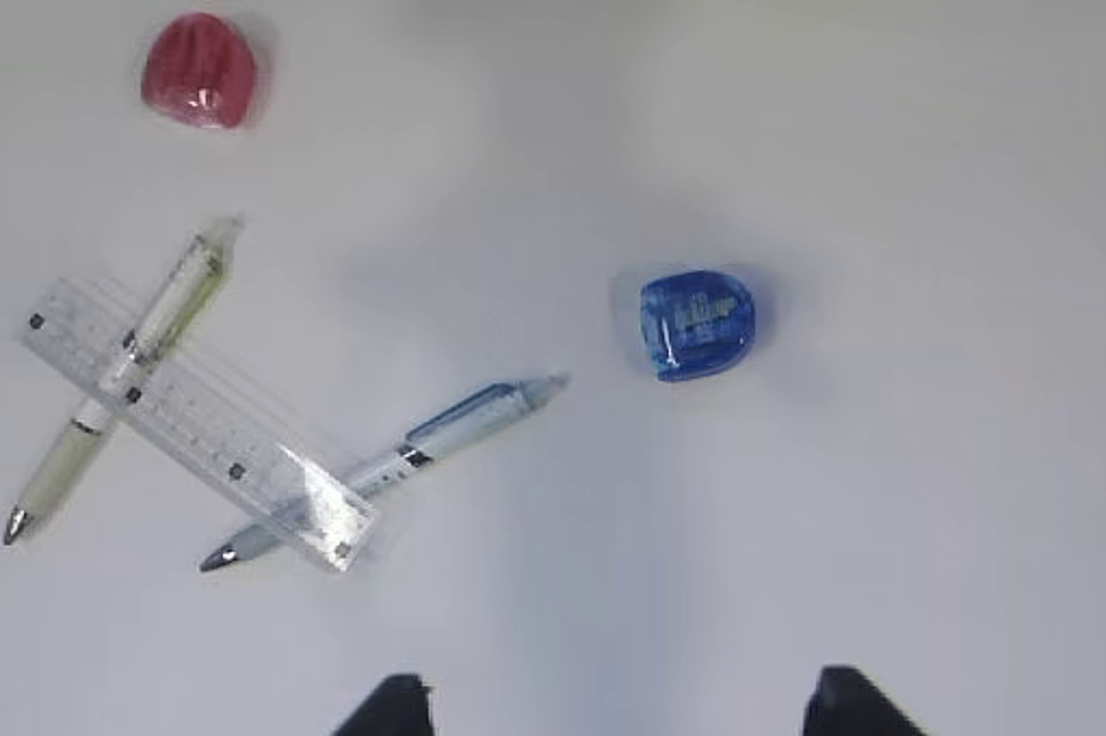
Side to side, the width of the blue pencil sharpener is about 40 mm.
The pen at 498,405 appears at a camera distance of 386 mm.
The segment joining the blue pencil sharpener at 695,312 and the ruler at 76,330 has a length of 242 mm.
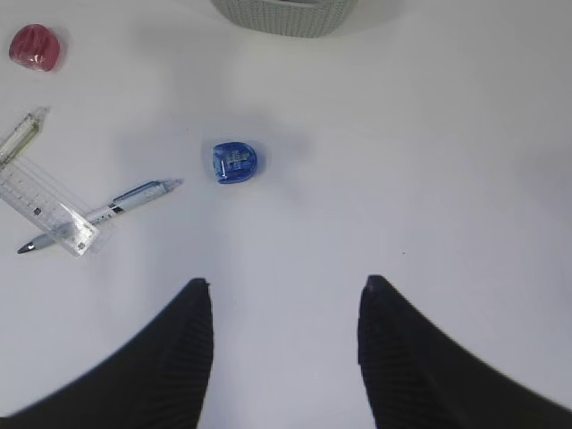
The pen at 154,189 appears at a camera distance of 400 mm.
The segment joining the blue pencil sharpener at 235,161 and the pen at 154,189 has a length of 78 mm.
